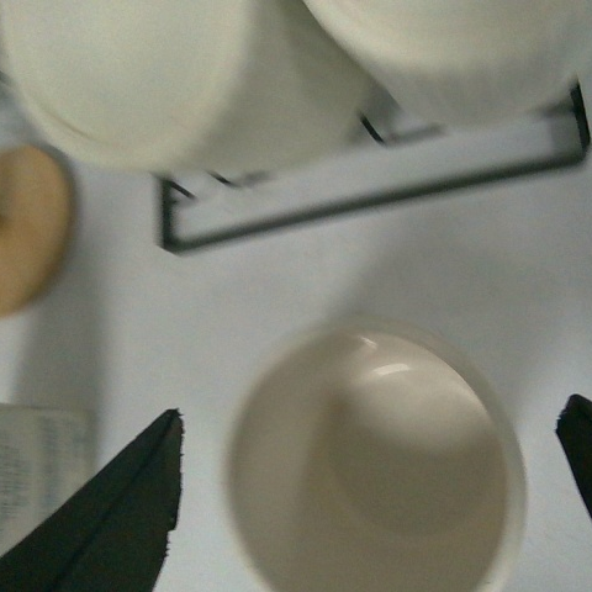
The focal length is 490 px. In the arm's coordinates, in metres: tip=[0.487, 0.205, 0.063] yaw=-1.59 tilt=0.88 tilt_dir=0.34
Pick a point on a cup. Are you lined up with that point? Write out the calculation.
Cup: pixel (376, 480)
Going straight down, the gripper lands at: (439, 428)
Error right in the image ≈ -0.028 m
Error up in the image ≈ -0.022 m
Image right, in the arm's axes = (cos(yaw), sin(yaw)) = (cos(-1.59), sin(-1.59)) = (-0.019, -1.000)
Image up, in the arm's axes = (-sin(yaw), cos(yaw)) = (1.000, -0.019)
Move = error right × image right + error up × image up = -0.028 × (-0.019, -1.000) + (-0.022) × (1.000, -0.019) = (-0.021, 0.028) m
New position = tip + move = (0.487, 0.205) + (-0.021, 0.028) = (0.466, 0.233) m
Length of the move = √((-0.021)² + 0.028²) = 0.035 m
Lined up (within 0.02 m)? 0.035 ≥ 0.02, so no
